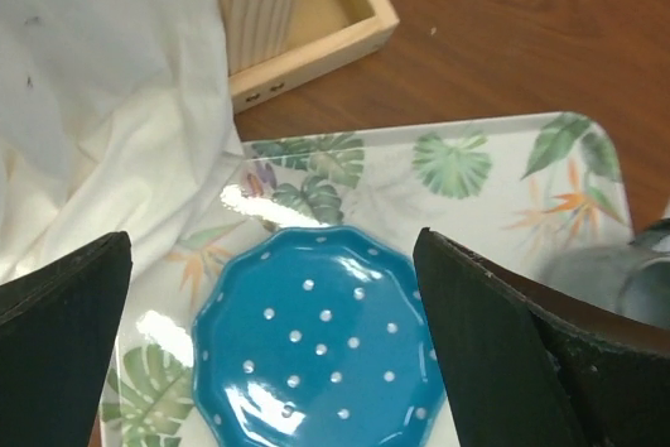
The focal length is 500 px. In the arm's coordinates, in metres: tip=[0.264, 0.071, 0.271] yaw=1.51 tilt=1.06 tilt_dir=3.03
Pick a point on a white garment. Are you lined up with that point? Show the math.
White garment: at (46, 61)
Spot straight below the gripper: (248, 260)
Gap right in the image ≈ -0.108 m
Gap up in the image ≈ 0.097 m
Image right, in the arm's axes = (cos(yaw), sin(yaw)) = (cos(1.51), sin(1.51)) = (0.061, 0.998)
Image up, in the arm's axes = (-sin(yaw), cos(yaw)) = (-0.998, 0.061)
Move = gap right × image right + gap up × image up = -0.108 × (0.061, 0.998) + 0.097 × (-0.998, 0.061) = (-0.103, -0.102) m
Goal = tip + move = (0.264, 0.071) + (-0.103, -0.102) = (0.161, -0.031) m
Length of the move = √((-0.103)² + (-0.102)²) = 0.145 m
Lined up (within 0.02 m)? 0.145 ≥ 0.02, so no
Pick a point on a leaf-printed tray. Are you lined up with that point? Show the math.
Leaf-printed tray: at (525, 187)
Spot straight below the gripper: (248, 260)
Gap right in the image ≈ 0.240 m
Gap up in the image ≈ 0.063 m
Image right, in the arm's axes = (cos(yaw), sin(yaw)) = (cos(1.51), sin(1.51)) = (0.061, 0.998)
Image up, in the arm's axes = (-sin(yaw), cos(yaw)) = (-0.998, 0.061)
Move = gap right × image right + gap up × image up = 0.240 × (0.061, 0.998) + 0.063 × (-0.998, 0.061) = (-0.048, 0.243) m
Goal = tip + move = (0.264, 0.071) + (-0.048, 0.243) = (0.216, 0.314) m
Length of the move = √((-0.048)² + 0.243²) = 0.248 m
Lined up (within 0.02 m)? 0.248 ≥ 0.02, so no
